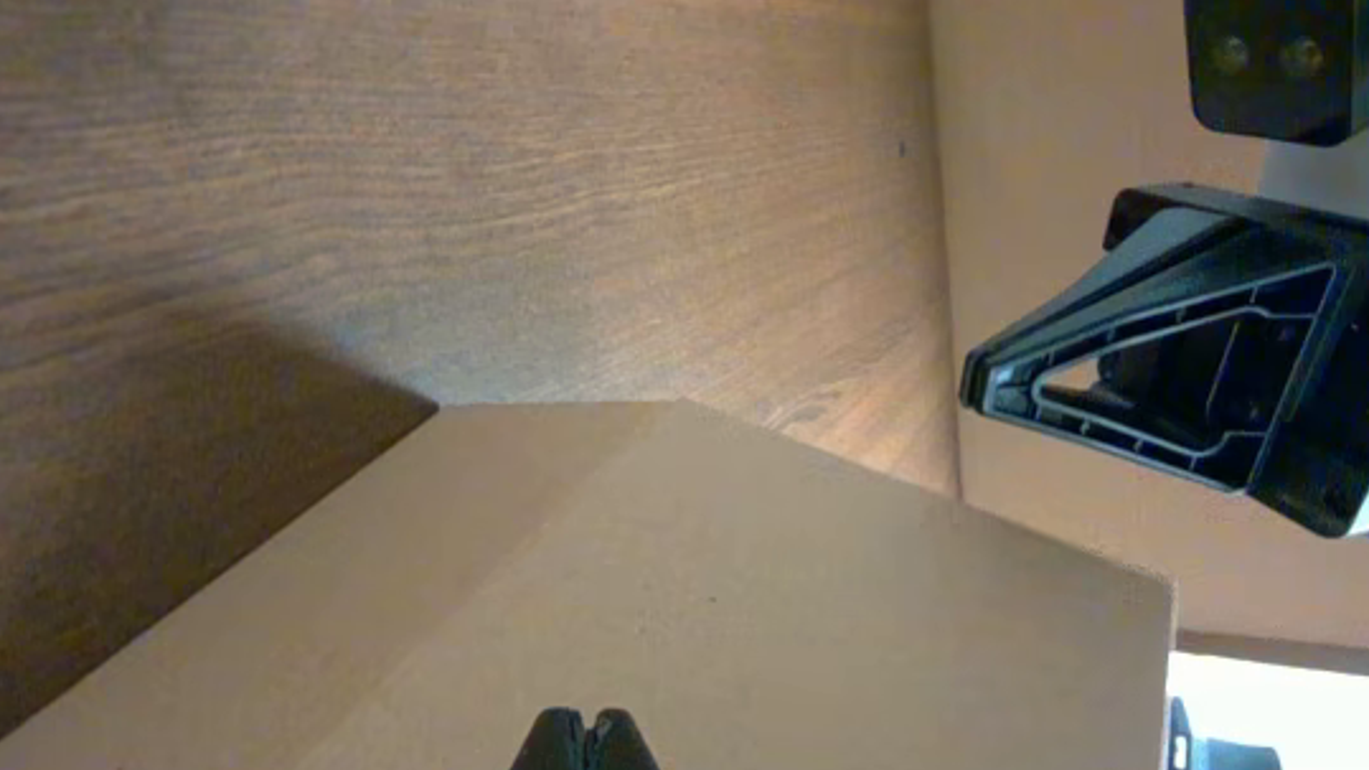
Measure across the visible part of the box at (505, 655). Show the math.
Physical span: about 24.6 cm
Endpoints: (115, 657), (1166, 654)
Span in the image = sqrt((1166 - 115)^2 + (657 - 654)^2) = 1051 px
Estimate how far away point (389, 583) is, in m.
0.208
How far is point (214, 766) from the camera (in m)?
0.164
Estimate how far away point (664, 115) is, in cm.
42.3
